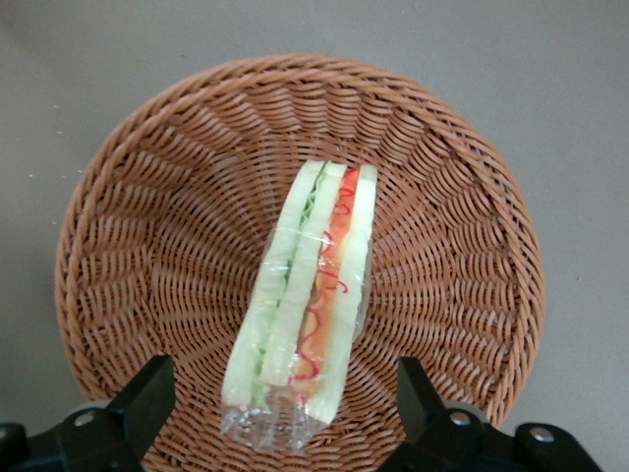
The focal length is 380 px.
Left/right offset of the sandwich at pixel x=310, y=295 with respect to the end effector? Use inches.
0.4 to the right
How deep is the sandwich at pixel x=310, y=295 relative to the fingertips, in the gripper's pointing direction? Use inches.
0.8
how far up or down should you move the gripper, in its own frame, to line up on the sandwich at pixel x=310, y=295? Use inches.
1.0 up
